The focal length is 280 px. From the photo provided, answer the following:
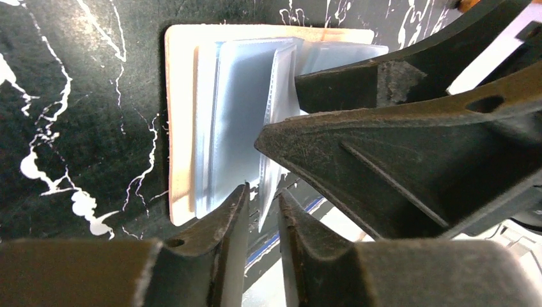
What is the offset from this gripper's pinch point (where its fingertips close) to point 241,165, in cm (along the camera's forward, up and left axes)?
(1.6, 1.2, 1.2)

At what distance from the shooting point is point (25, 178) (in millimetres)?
92

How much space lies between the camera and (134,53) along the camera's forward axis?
0.098 meters

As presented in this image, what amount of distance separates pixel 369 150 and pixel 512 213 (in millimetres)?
61

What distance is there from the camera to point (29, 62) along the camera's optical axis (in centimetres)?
7.8

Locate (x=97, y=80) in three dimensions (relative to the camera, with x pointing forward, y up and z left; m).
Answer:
(0.093, 0.026, 0.058)

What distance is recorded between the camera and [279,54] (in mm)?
130

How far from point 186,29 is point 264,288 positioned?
0.331m

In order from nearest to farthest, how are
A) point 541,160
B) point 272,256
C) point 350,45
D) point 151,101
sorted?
1. point 541,160
2. point 151,101
3. point 350,45
4. point 272,256

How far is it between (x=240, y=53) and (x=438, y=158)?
9.2 cm

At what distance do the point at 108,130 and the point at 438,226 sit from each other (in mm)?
131

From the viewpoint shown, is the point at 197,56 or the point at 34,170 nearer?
the point at 34,170

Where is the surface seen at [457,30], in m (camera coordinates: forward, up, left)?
(0.134, 0.062, -0.094)

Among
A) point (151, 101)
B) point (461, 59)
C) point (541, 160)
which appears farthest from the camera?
point (461, 59)

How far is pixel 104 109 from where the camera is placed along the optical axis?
100 millimetres

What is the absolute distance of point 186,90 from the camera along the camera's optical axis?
120 millimetres

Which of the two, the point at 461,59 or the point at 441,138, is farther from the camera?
the point at 461,59

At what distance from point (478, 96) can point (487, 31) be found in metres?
0.070

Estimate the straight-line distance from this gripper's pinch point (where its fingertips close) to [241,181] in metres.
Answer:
0.026

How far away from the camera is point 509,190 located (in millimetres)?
85

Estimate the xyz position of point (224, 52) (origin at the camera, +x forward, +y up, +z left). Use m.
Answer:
(0.118, 0.045, 0.018)

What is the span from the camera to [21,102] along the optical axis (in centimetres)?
8.1

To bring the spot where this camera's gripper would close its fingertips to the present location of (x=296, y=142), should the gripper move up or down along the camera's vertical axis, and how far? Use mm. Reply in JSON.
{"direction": "up", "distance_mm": 23}

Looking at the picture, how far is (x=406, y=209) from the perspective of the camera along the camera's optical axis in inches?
4.51

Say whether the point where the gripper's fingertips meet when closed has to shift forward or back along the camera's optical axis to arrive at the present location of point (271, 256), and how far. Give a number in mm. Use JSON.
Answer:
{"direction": "forward", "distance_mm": 160}
